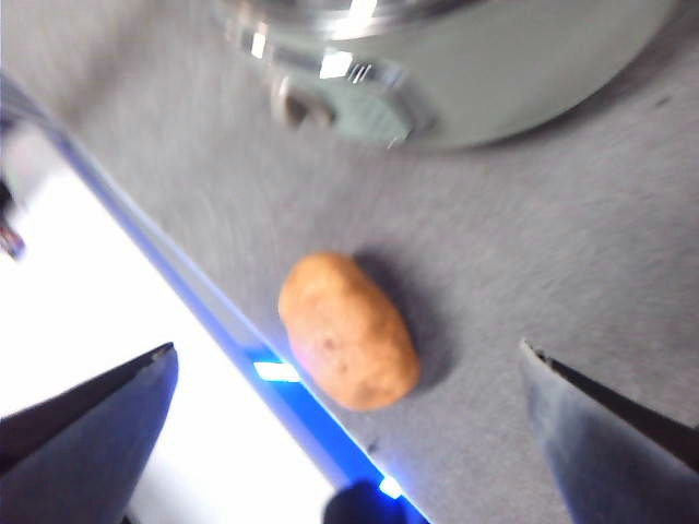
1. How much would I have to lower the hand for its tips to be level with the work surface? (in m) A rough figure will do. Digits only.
0.16
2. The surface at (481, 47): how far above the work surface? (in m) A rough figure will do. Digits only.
0.11
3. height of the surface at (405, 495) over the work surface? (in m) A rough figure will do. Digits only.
0.00
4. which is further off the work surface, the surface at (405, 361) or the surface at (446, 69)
surface at (446, 69)
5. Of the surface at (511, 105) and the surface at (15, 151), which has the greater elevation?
surface at (511, 105)
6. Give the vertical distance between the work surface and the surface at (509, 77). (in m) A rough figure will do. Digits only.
0.08
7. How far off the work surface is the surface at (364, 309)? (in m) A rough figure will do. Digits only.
0.04
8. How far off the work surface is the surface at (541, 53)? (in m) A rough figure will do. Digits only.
0.09
